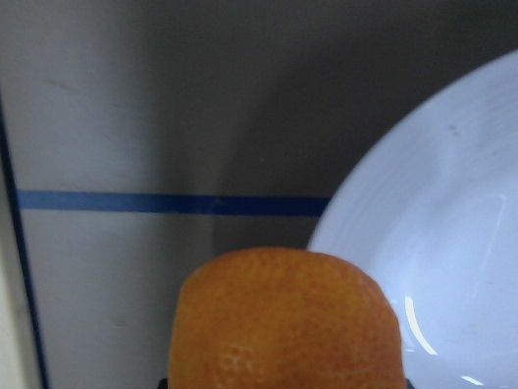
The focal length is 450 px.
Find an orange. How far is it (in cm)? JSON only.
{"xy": [287, 377], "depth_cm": 11.9}
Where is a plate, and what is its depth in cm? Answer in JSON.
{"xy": [444, 213], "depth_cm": 20.1}
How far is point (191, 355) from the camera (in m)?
0.129
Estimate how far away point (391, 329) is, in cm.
13.2
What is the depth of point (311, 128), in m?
0.202
